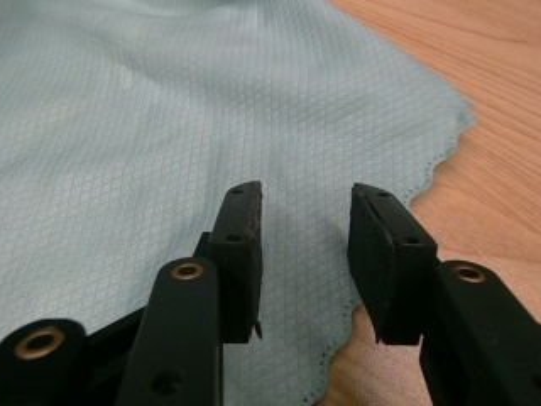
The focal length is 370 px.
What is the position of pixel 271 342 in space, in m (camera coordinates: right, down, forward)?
(0.000, 0.032, 0.084)

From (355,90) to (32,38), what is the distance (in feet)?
0.458

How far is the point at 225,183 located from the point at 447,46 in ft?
0.409

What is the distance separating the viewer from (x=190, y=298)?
2.41 inches

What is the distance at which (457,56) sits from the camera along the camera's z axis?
159 millimetres

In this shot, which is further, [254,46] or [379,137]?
[254,46]

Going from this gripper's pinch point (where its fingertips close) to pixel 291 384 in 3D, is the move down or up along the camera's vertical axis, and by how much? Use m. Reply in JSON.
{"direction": "down", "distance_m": 0.033}

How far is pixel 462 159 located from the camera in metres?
0.127

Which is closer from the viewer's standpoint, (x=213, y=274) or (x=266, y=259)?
(x=213, y=274)

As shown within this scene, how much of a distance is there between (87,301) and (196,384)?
0.058 metres

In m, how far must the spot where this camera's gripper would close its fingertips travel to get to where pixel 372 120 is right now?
0.042

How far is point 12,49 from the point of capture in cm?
15.6

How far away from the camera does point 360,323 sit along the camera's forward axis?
0.088 m

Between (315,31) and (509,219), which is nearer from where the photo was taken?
(509,219)

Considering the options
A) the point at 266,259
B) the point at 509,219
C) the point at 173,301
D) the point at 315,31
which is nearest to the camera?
the point at 173,301

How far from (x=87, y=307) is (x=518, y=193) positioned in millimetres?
136

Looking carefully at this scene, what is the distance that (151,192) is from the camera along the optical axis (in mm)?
106

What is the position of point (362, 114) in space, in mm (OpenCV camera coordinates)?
(31, -30, 122)

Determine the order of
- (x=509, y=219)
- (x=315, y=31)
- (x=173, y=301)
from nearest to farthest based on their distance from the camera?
(x=173, y=301)
(x=509, y=219)
(x=315, y=31)

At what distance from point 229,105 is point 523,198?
0.351ft

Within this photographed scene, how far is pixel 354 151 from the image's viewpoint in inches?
4.55

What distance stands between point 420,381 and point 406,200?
1.92 inches

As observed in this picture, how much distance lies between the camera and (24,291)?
3.64 inches

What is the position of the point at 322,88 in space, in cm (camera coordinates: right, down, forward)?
(1.8, -3.9, 12.6)

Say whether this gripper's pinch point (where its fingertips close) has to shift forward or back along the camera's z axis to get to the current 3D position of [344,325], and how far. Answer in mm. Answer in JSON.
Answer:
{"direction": "back", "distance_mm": 26}

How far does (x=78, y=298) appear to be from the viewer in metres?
0.092

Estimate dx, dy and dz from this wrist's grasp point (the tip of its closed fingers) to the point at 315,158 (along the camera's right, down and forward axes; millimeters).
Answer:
(3, -20, 2)
